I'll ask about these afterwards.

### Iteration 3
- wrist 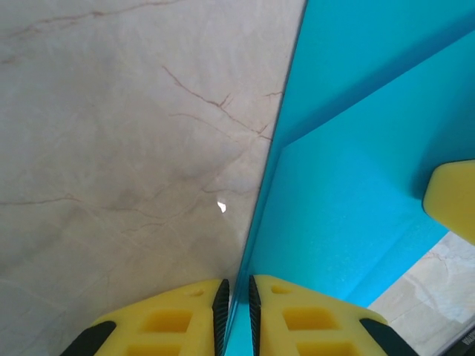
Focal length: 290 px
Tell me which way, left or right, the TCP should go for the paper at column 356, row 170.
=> right

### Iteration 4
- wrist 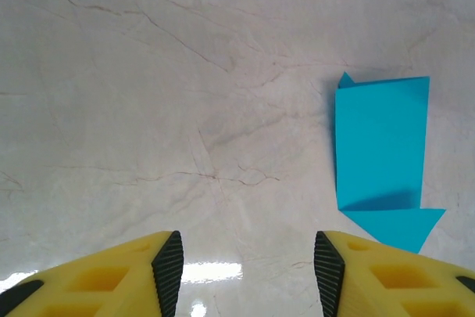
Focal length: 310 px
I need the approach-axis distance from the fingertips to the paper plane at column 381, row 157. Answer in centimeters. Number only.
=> 15.7
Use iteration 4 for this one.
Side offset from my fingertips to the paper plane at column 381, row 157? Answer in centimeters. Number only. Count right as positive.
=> 11.6
